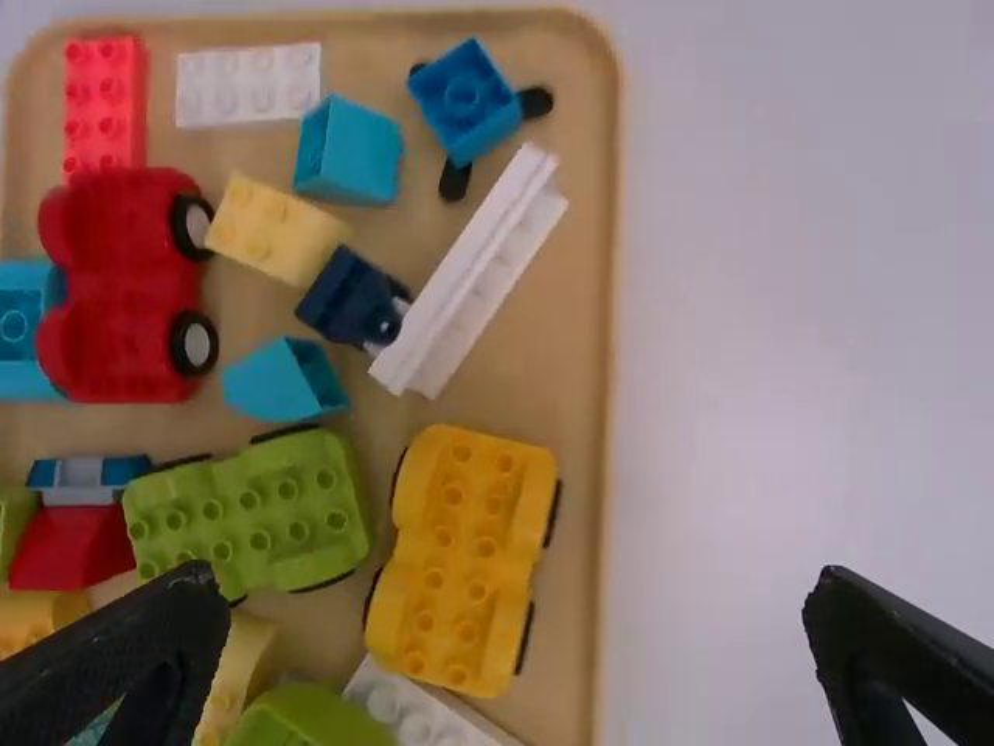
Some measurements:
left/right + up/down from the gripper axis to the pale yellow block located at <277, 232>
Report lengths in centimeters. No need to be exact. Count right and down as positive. (-9, -2)
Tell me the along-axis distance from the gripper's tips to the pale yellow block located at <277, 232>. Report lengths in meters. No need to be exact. 0.17
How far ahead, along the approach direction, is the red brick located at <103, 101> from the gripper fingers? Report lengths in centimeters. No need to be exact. 21
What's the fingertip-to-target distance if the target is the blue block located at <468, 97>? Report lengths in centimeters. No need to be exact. 19
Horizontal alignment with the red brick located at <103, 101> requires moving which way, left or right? left
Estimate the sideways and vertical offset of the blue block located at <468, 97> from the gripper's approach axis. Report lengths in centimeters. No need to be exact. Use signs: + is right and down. (-2, -7)
